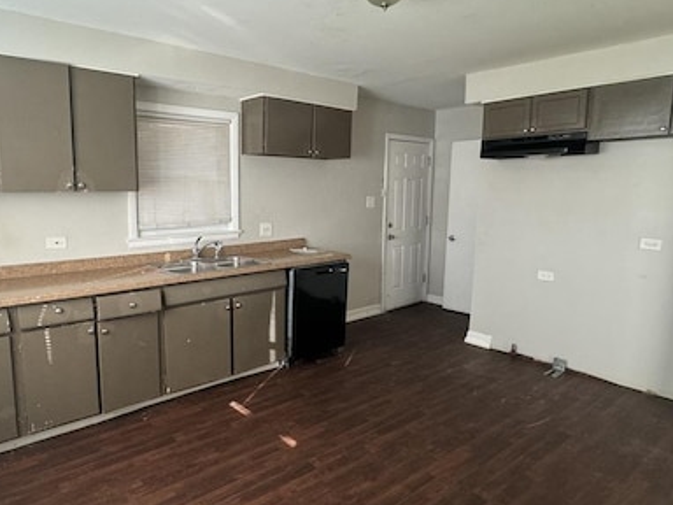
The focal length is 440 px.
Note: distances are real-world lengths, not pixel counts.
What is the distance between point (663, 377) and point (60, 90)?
4636mm

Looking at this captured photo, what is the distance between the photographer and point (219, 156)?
3706mm

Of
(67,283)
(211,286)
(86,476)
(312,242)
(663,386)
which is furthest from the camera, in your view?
(312,242)

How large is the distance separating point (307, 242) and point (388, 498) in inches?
106

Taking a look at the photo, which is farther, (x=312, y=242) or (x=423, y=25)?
(x=312, y=242)

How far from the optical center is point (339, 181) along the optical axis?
15.5 ft

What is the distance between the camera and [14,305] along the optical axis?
2.17m

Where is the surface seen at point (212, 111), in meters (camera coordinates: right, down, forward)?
(-1.08, -1.19, 3.58)

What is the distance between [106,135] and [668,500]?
3.73 metres

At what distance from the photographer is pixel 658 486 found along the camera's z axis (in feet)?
8.49

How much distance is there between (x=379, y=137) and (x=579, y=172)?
6.52 feet

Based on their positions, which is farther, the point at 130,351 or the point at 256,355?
the point at 256,355

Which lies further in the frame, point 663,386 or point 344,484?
point 663,386

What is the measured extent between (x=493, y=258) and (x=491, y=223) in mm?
329

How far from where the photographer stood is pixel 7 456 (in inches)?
87.3

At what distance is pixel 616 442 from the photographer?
298 cm

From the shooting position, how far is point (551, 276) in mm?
4115

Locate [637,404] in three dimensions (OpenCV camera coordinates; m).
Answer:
(2.08, 1.09, 3.54)

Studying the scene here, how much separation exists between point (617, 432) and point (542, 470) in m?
0.83

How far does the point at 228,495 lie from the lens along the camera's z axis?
6.97 ft

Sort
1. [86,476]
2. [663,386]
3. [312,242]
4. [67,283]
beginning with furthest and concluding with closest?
[312,242]
[663,386]
[67,283]
[86,476]

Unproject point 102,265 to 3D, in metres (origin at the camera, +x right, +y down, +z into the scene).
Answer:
(-1.73, 0.09, 2.96)

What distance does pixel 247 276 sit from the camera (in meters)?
3.31
